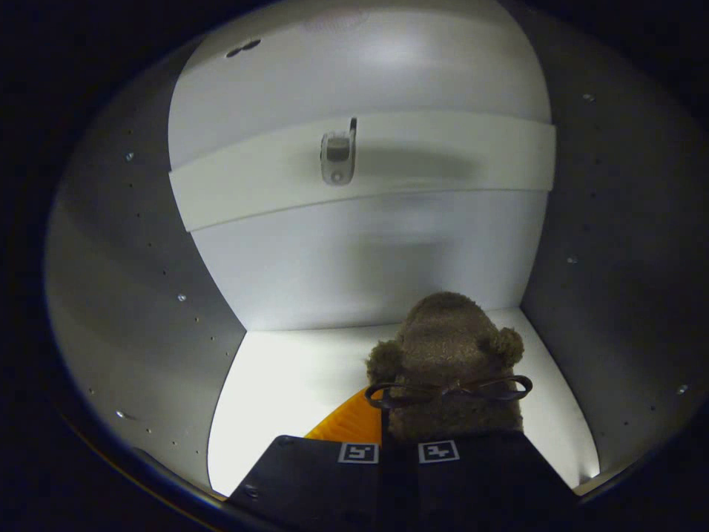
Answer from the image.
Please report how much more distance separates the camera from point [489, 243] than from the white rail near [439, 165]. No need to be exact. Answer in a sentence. Point [489, 243] sits deeper in the scene than the white rail near [439, 165], by 0.03 m.
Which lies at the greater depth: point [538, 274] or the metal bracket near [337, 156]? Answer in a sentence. From the camera's viewpoint, the farther of point [538, 274] and the metal bracket near [337, 156] is point [538, 274].
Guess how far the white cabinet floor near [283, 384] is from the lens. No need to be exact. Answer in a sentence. The white cabinet floor near [283, 384] lies at roughly 0.20 m from the camera.
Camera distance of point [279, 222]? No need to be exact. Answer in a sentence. In this image, the depth of point [279, 222] is roughly 0.19 m.
